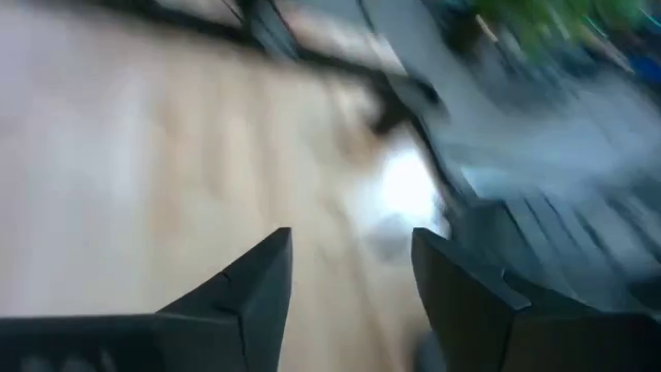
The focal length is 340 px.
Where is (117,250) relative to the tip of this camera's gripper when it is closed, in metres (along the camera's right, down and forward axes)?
(-0.210, 0.045, 0.207)

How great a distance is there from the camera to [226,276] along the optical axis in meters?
0.073

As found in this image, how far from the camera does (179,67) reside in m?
0.465

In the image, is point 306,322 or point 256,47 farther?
point 256,47

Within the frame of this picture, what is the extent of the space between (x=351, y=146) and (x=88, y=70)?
0.368 m

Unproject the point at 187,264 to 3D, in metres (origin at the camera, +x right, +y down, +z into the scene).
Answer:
(-0.143, 0.082, 0.340)

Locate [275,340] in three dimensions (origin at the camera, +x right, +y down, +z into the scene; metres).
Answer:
(-0.013, 0.039, 0.084)

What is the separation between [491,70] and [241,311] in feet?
12.361

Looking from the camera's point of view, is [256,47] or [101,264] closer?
[101,264]

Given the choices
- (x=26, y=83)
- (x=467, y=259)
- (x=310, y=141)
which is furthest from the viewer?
(x=310, y=141)

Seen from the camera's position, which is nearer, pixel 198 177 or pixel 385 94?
pixel 198 177

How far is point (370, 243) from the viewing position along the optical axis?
18.57 inches

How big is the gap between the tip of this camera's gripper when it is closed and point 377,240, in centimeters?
38.1

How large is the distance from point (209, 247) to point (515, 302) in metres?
0.344

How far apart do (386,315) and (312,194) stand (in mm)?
184

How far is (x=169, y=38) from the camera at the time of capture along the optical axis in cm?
48.4

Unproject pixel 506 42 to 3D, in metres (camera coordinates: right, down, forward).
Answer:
(1.690, -1.332, 3.165)

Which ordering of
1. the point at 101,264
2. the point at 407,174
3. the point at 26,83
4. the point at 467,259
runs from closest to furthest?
1. the point at 467,259
2. the point at 101,264
3. the point at 26,83
4. the point at 407,174

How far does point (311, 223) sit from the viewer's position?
44.0 centimetres

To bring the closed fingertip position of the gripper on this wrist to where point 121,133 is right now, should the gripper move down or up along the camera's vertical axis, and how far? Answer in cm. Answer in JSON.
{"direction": "up", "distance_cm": 7.4}

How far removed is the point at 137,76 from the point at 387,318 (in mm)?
440

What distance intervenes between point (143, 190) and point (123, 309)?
0.121 m

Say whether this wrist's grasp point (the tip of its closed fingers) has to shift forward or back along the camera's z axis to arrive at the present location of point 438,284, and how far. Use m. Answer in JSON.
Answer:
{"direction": "back", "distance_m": 0.023}

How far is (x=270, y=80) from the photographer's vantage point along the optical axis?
54.3 cm

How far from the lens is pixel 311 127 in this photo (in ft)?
1.745

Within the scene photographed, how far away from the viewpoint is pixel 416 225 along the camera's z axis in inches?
21.09

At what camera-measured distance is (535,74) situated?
3268 millimetres
